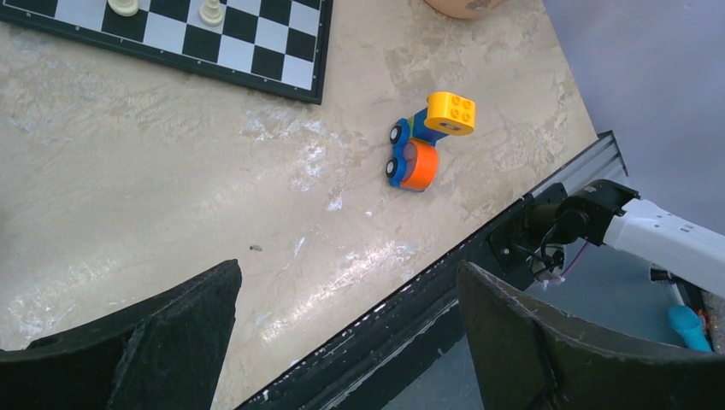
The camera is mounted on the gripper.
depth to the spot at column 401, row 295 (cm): 49.3
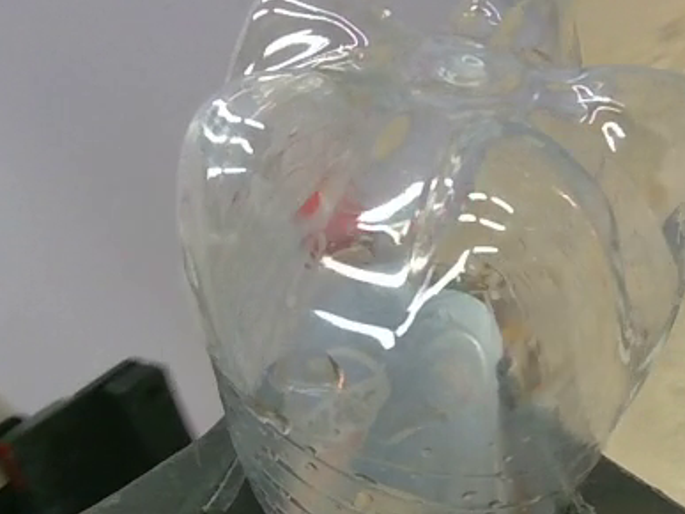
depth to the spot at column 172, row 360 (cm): 80.8
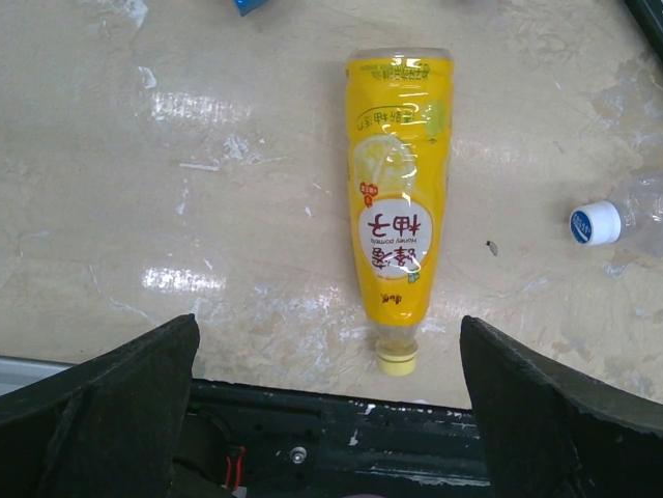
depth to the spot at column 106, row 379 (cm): 9.3
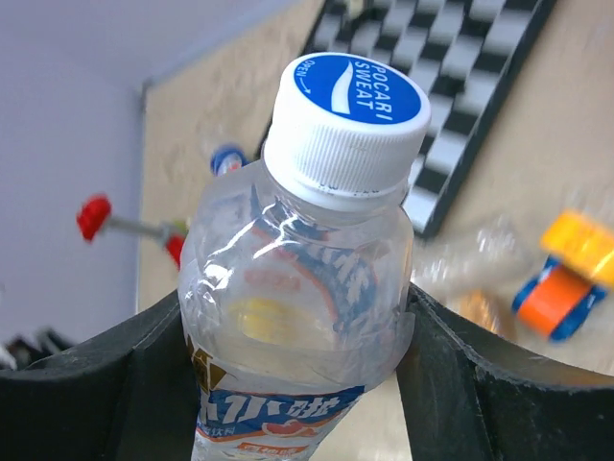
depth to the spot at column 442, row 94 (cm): 48.6
